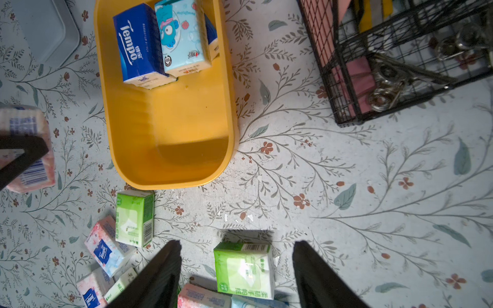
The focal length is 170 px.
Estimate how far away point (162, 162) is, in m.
0.268
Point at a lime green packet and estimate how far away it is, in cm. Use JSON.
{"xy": [244, 269], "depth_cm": 21.5}
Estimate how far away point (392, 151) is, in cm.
19.3
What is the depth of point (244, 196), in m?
0.243
